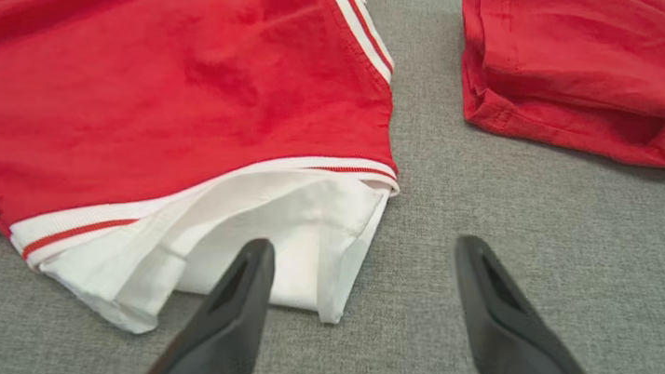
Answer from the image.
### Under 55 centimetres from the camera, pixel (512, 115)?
yes

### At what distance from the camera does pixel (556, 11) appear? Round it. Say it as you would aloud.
twenty-six centimetres

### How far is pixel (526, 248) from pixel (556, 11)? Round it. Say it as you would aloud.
fifteen centimetres

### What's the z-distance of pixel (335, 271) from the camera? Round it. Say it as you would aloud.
sixteen centimetres

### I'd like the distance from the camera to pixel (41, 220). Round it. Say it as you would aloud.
seventeen centimetres

